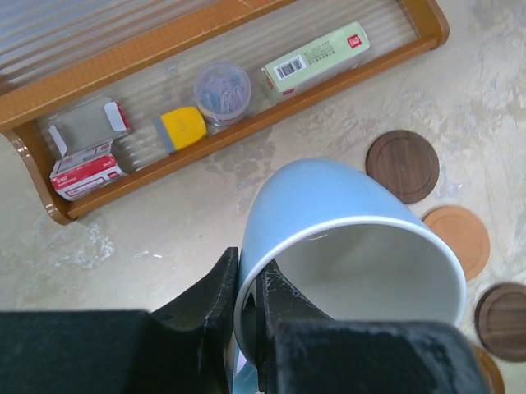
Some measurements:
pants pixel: can't see any pants
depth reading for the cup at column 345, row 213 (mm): 100
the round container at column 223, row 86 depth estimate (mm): 350
